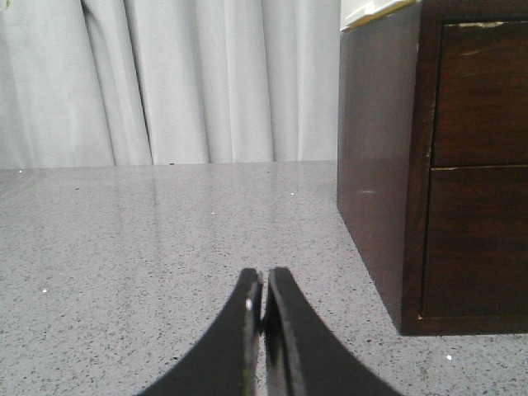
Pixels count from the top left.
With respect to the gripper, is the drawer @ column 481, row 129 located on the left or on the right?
right
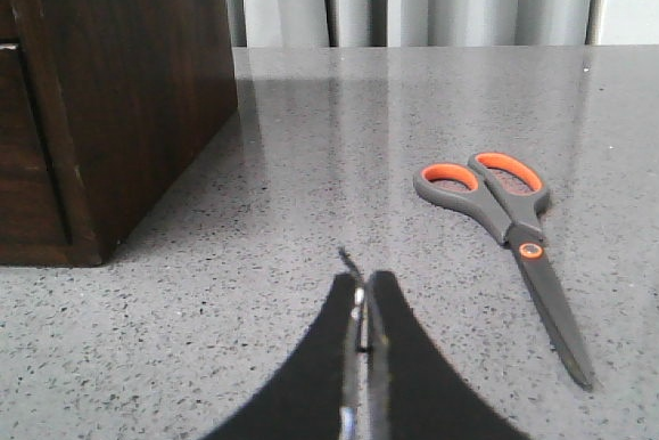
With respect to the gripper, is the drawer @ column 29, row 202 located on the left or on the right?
left
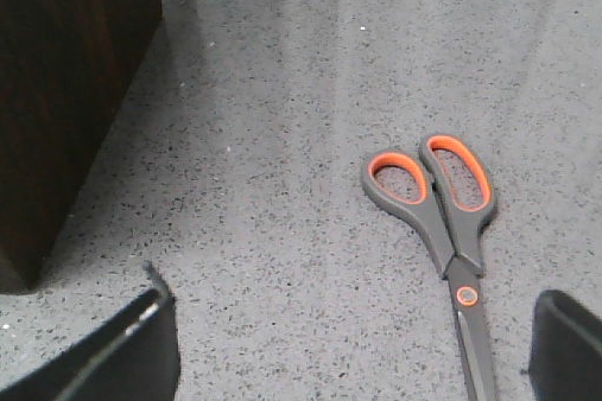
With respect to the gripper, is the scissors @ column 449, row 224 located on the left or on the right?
right
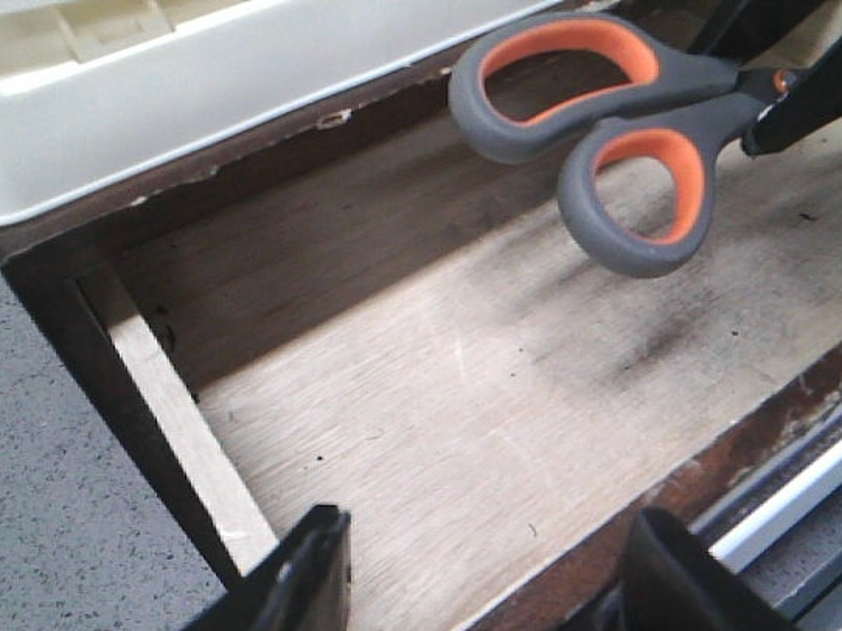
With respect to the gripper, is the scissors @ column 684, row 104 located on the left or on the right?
right
